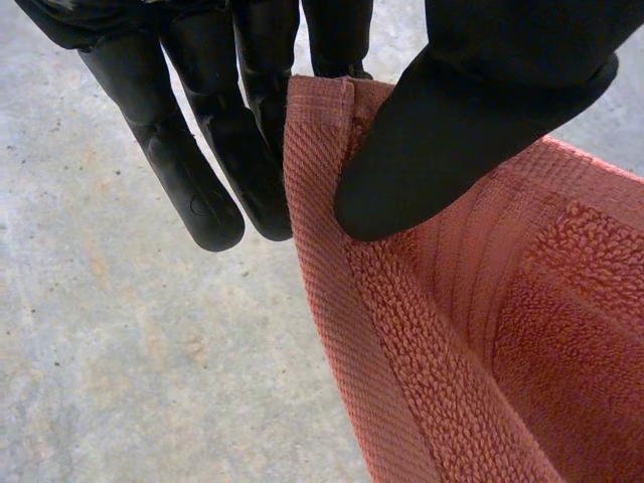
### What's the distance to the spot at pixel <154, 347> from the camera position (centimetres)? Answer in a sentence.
The spot at pixel <154, 347> sits 61.8 centimetres from the camera.

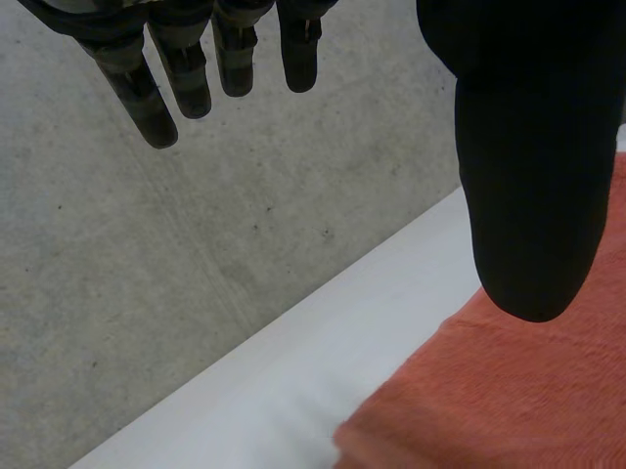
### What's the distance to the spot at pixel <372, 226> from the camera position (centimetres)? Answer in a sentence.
The spot at pixel <372, 226> sits 75.5 centimetres from the camera.

